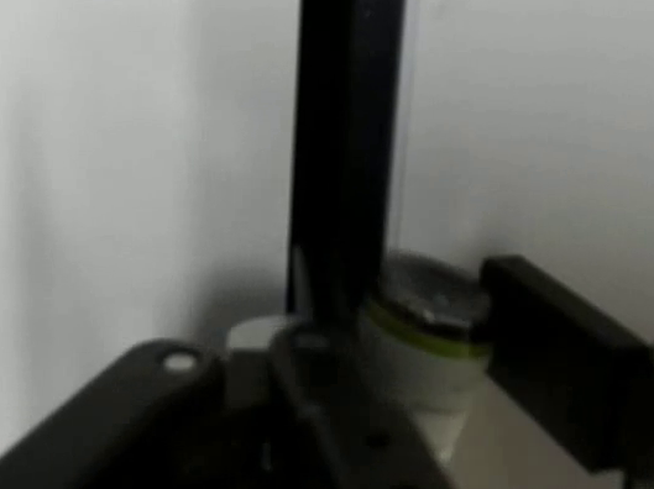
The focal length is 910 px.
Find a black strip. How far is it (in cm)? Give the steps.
Pixel: (349, 62)
Endpoints: (300, 31), (402, 39)
Apparent span = sqrt((402 - 300)^2 + (39 - 31)^2) = 102 px
Real span: about 1.8 cm
Distance = focal length * real span / apparent span = 910 * 1.8 / 102 = 16.1 cm
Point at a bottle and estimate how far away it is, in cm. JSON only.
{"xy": [439, 379], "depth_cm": 14.8}
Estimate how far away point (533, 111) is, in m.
0.157
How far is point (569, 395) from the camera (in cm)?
13.2
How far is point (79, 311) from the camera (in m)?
0.182
